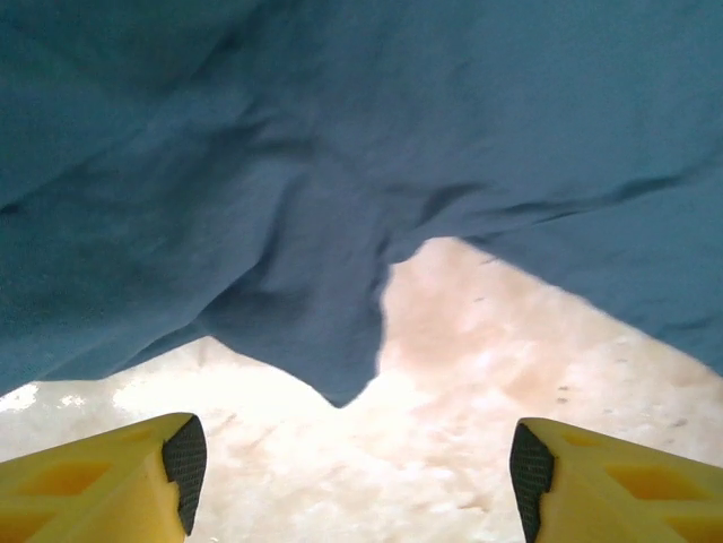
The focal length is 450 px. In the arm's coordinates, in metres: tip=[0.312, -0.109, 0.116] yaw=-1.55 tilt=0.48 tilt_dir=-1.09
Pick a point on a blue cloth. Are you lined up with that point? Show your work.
Blue cloth: at (221, 166)
Going straight down, the gripper lands at: (256, 305)
Error right in the image ~ -0.010 m
Error up in the image ~ 0.054 m
Image right, in the arm's axes = (cos(yaw), sin(yaw)) = (cos(-1.55), sin(-1.55)) = (0.021, -1.000)
Image up, in the arm's axes = (-sin(yaw), cos(yaw)) = (1.000, 0.021)
Move = error right * image right + error up * image up = -0.010 * (0.021, -1.000) + 0.054 * (1.000, 0.021) = (0.054, 0.011) m
Goal = tip + move = (0.312, -0.109) + (0.054, 0.011) = (0.366, -0.098) m
Length of the move = sqrt(0.054**2 + 0.011**2) = 0.055 m
Lined up (within 0.02 m)? 0.055 >= 0.02, so no
